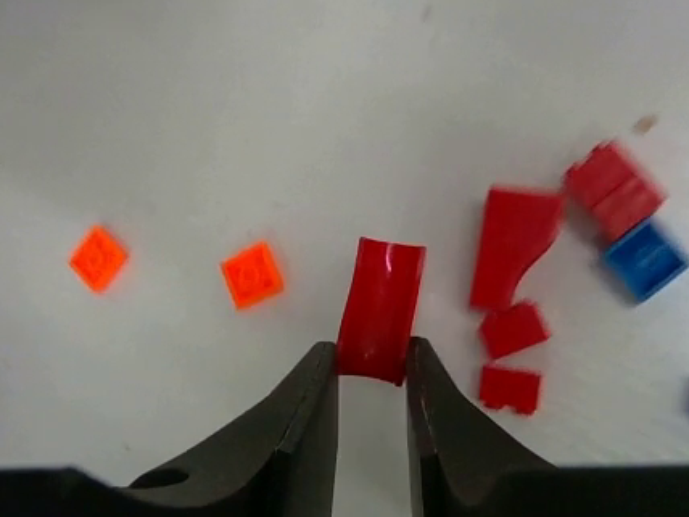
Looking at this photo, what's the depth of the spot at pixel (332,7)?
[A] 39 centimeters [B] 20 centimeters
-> B
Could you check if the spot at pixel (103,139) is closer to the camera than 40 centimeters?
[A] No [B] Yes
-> B
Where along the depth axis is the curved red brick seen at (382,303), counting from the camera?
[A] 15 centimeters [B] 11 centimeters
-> A
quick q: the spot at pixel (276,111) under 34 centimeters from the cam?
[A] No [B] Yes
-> B
